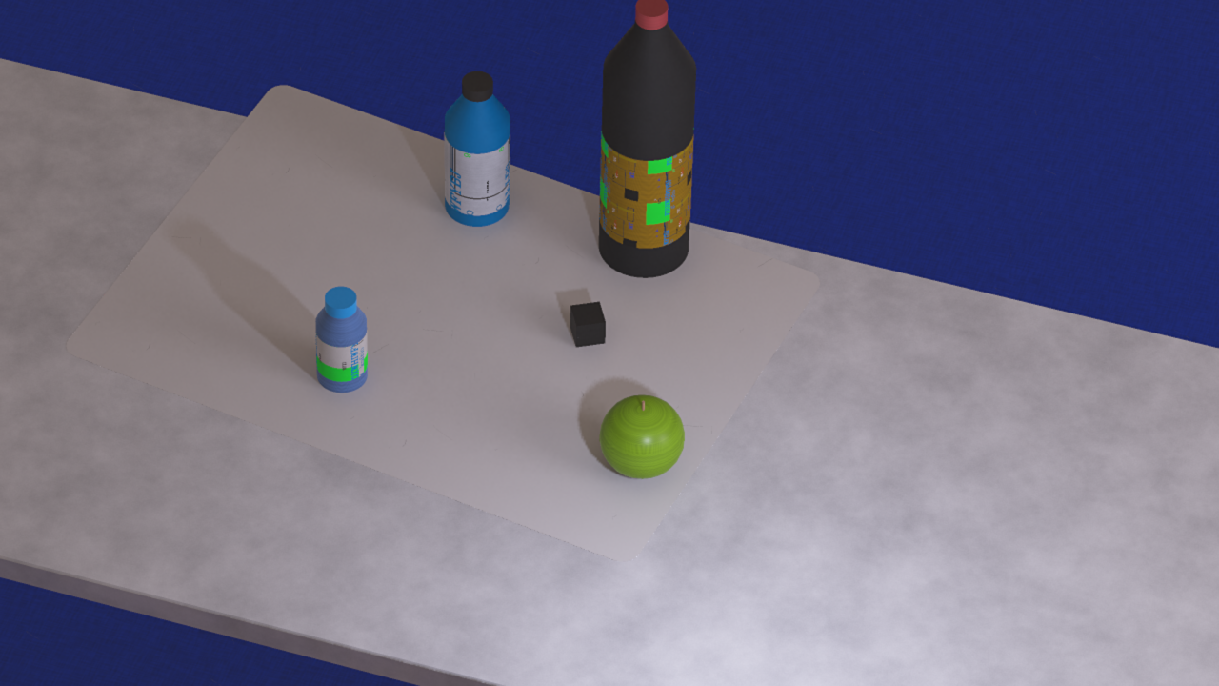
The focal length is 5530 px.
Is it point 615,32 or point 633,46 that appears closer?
point 633,46

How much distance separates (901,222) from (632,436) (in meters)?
1.63

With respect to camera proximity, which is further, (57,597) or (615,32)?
(615,32)

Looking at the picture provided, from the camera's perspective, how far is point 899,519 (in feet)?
16.79

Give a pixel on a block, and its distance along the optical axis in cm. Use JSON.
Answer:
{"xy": [588, 324], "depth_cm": 524.9}

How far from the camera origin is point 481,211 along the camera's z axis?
5368mm

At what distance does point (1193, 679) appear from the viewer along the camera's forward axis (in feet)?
16.36

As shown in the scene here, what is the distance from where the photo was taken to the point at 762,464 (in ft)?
16.94

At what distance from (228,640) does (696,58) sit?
111.5cm

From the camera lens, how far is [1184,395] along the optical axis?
523.8cm

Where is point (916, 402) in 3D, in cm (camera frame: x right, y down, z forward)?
(29.0, 5.6, 522.5)

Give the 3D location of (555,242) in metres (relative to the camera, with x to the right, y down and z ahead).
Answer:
(-0.052, -0.098, 5.368)

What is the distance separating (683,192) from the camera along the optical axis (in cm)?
527.9

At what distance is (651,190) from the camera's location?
206.81 inches

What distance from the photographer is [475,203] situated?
535.9 cm

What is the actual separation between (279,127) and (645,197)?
1.401ft

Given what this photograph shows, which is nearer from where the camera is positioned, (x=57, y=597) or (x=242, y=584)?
(x=242, y=584)

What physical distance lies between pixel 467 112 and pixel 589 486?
40.4 centimetres
